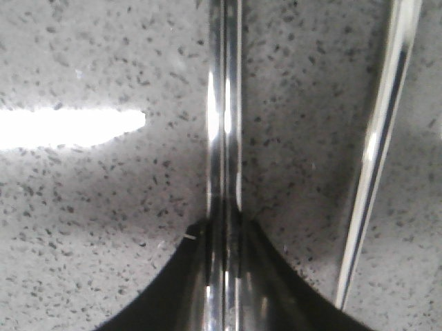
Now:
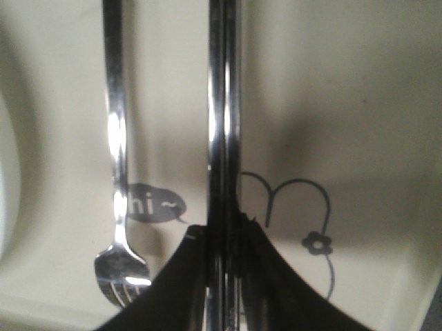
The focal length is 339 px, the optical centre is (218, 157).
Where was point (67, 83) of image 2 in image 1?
out of view
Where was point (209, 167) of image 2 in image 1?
moved
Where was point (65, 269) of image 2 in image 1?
out of view
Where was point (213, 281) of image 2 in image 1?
moved
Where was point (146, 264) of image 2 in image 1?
out of view
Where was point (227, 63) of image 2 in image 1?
moved
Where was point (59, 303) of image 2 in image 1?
out of view
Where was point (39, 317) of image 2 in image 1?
out of view
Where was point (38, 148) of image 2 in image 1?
out of view
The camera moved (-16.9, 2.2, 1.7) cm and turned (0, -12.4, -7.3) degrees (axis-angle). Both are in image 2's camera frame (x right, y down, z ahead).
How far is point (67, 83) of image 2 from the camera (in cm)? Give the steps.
Same point in image 1: out of view, so can't triangulate
Depth by eye: about 13.2 cm
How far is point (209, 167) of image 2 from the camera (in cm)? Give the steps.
Same point in image 1: it moved, so can't triangulate
Depth by eye: about 11.9 cm
